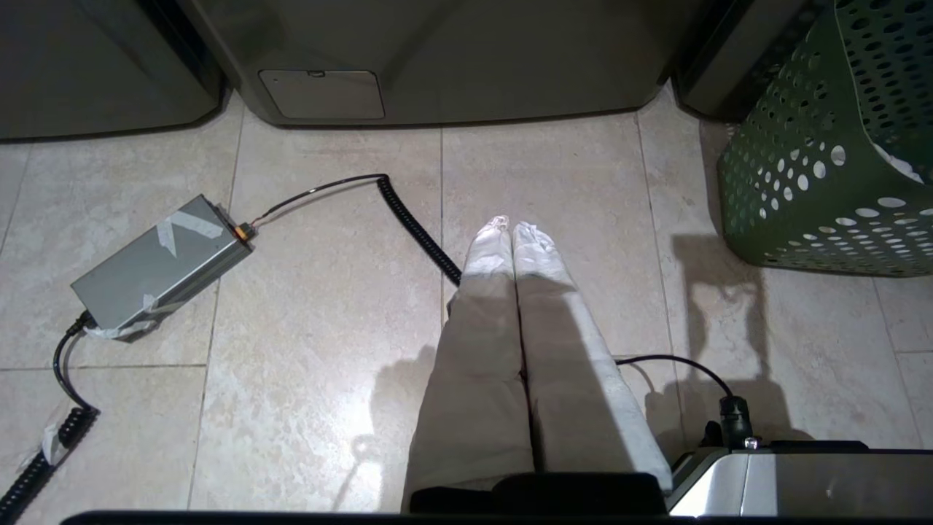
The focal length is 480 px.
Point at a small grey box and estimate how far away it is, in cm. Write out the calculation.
Position in the image: (137, 286)
Endpoints: (93, 317), (231, 222)
Size in pixels = sqrt((231 - 93)^2 + (317 - 222)^2) = 168 px
True size: about 21.8 cm
Distance from the camera = focal length * true size / size in pixels = 480 * 21.8 / 168 = 62.3 cm
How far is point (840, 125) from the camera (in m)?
0.469
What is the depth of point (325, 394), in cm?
66.7
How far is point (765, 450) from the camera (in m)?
0.418
